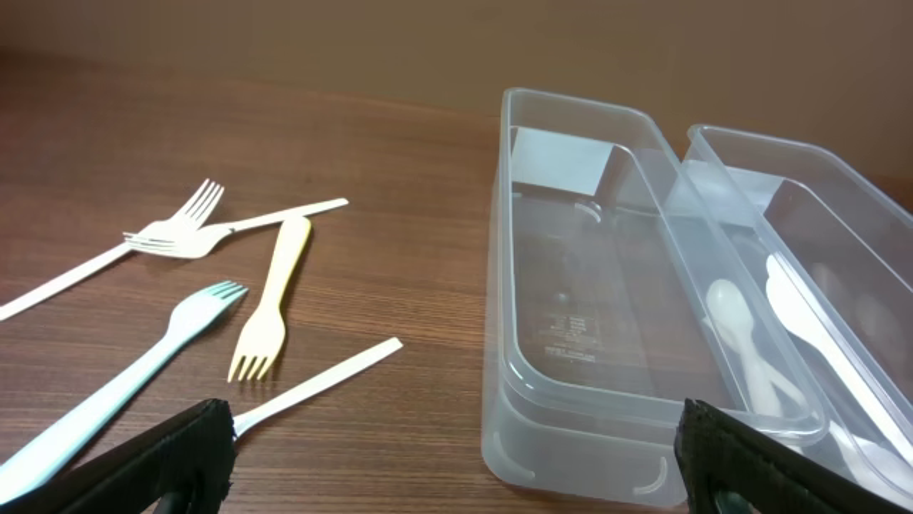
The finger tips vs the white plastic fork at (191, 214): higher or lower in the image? lower
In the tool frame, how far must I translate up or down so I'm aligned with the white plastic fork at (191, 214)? down: 5.5 centimeters
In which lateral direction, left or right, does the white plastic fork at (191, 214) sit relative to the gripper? left
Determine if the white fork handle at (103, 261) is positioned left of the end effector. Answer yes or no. yes
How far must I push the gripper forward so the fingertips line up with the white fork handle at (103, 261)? 20.8 centimeters
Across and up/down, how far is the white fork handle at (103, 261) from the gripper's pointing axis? left: 24.1 centimeters, down: 6.8 centimeters
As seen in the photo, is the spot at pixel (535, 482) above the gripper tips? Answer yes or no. no
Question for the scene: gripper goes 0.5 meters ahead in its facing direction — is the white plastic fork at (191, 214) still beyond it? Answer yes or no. no
